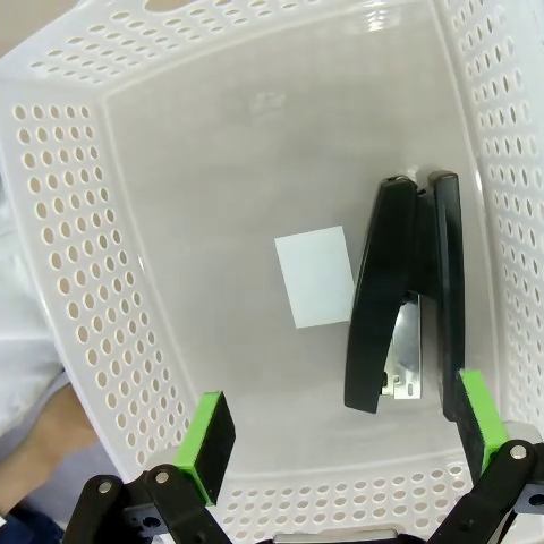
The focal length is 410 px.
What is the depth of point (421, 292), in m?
0.177
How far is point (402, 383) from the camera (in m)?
0.199
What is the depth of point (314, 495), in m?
0.232
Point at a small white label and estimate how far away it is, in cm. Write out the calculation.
Location: (313, 257)
Opposite edges: (308, 233), (326, 323)
Apparent size = √((326 - 308)² + (323 - 233)²) = 92 px
Real size ≈ 4.9 cm
Depth = focal length · real size / apparent size = 410 · 4.9 / 92 = 21.8 cm
